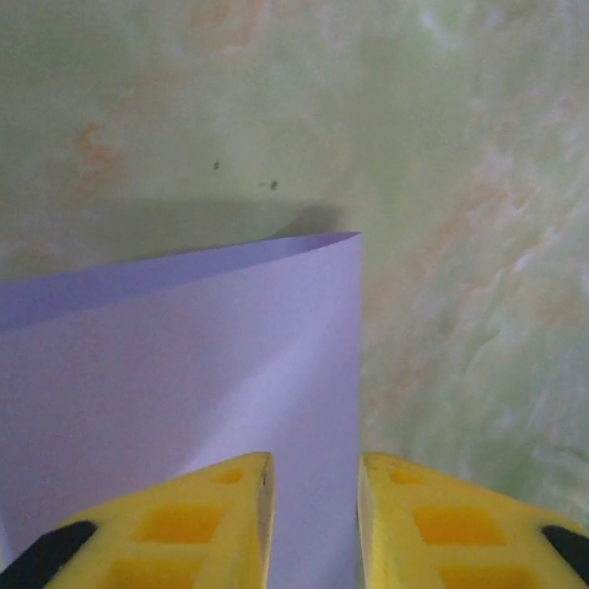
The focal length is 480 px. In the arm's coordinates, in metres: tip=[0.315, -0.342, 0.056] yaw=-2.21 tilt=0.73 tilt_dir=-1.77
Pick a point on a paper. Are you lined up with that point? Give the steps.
Paper: pixel (109, 381)
Going straight down, the gripper lands at: (221, 382)
Error right in the picture ≈ -0.028 m
Error up in the picture ≈ 0.008 m
Picture right, in the arm's axes = (cos(yaw), sin(yaw)) = (cos(-2.21), sin(-2.21)) = (-0.597, -0.803)
Picture up, in the arm's axes = (-sin(yaw), cos(yaw)) = (0.803, -0.597)
Move = error right × picture right + error up × picture up = -0.028 × (-0.597, -0.803) + 0.008 × (0.803, -0.597) = (0.023, 0.018) m
Target = tip + move = (0.315, -0.342) + (0.023, 0.018) = (0.338, -0.324) m
Distance to move = √(0.023² + 0.018²) = 0.029 m
Lined up (within 0.02 m)? 0.029 ≥ 0.02, so no
